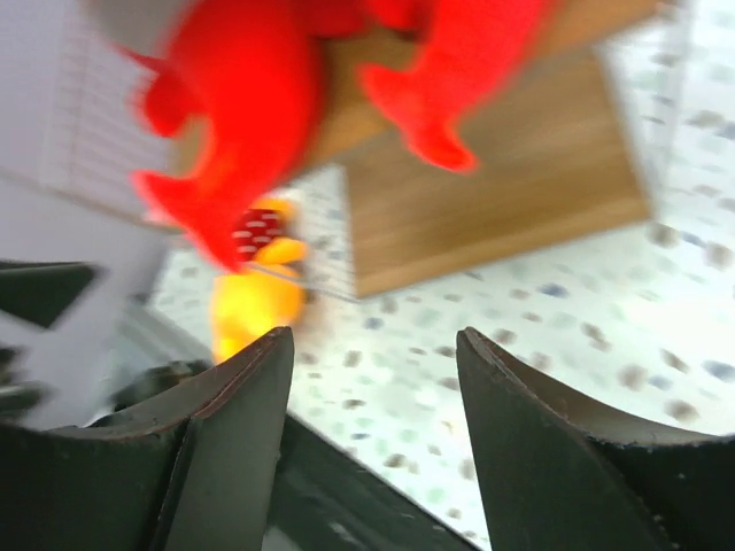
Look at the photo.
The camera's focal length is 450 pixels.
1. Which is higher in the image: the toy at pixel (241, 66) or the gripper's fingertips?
the toy at pixel (241, 66)
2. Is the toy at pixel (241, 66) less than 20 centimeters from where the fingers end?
yes
